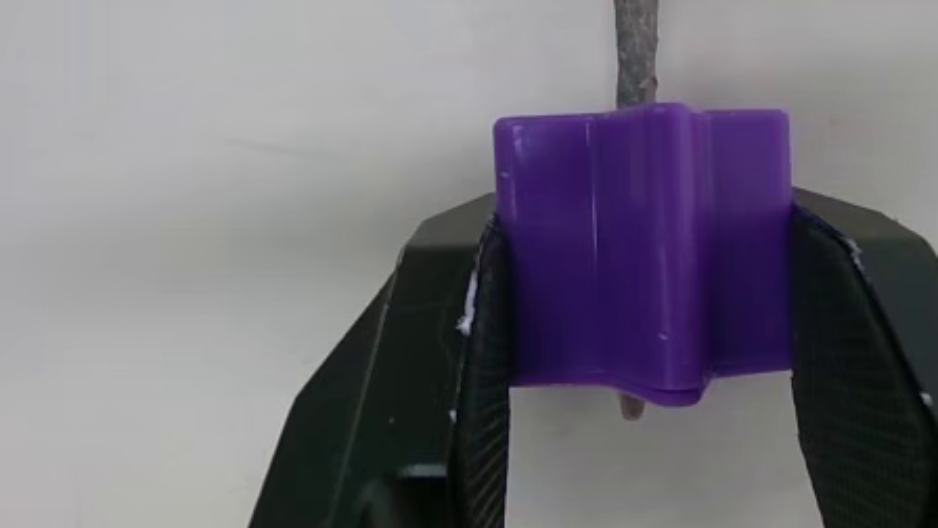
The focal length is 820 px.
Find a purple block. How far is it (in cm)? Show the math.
Location: (643, 246)
Edges: (641, 106), (652, 401)
Size in the image = √((652 − 641)² + (401 − 106)²) = 295 px
Actual size ≈ 2.9 cm
Distance from the camera = focal length × actual size / size in the image = 820 × 2.9 / 295 = 8.1 cm
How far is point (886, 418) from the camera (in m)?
0.063
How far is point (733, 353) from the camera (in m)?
0.087
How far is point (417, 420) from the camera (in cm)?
6.1
